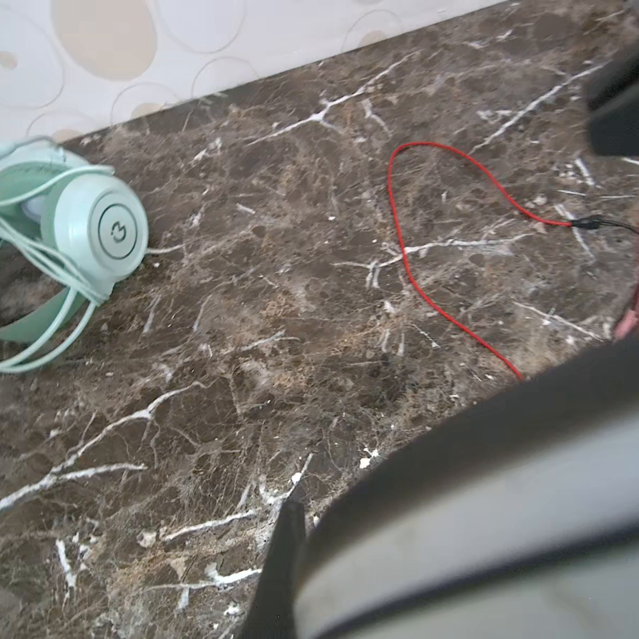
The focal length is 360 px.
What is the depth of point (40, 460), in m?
0.34
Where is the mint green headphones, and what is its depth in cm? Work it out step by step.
Pixel: (56, 207)
Edges: (1, 372), (76, 155)
Span in pixels = sqrt((76 - 1)**2 + (372 - 155)**2) = 230 px
Physical span ~ 20.6 cm
Depth = focal length * physical span / span in pixels = 360 * 20.6 / 230 = 32.2 cm
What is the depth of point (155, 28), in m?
0.42
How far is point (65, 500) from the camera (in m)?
0.33
